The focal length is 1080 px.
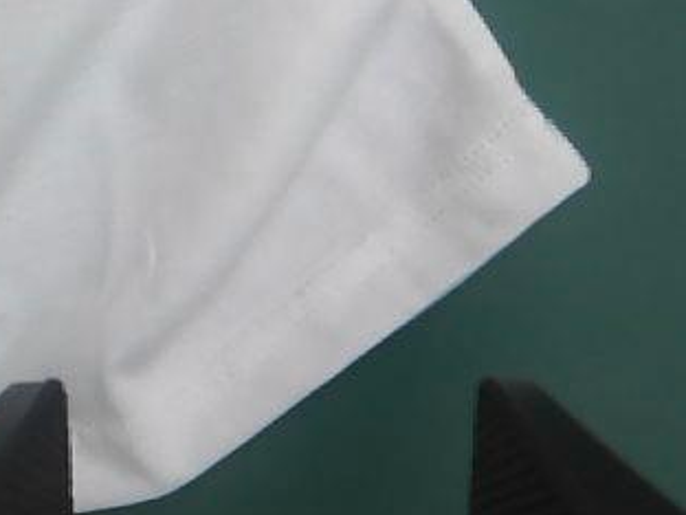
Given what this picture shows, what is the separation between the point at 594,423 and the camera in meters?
0.273

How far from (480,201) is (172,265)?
0.076m

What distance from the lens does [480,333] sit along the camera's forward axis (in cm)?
27.2

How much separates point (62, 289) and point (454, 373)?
0.097m

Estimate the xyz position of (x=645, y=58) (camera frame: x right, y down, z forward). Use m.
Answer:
(0.072, -0.048, 0.267)

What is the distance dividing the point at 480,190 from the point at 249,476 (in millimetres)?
91

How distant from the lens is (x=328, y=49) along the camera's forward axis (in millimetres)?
244

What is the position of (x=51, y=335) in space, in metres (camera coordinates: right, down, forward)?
(-0.068, 0.018, 0.253)

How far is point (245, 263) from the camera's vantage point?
250 mm

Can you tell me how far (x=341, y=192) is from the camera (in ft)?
0.852

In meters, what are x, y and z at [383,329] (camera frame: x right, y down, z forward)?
(0.010, 0.017, 0.268)

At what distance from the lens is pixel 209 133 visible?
9.70 inches

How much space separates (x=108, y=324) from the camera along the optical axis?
0.255 m

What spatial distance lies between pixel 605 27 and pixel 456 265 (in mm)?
68

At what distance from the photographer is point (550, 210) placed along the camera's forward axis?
0.269 meters

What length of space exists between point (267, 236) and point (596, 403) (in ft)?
0.298

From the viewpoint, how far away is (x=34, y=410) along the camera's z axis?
0.108 m
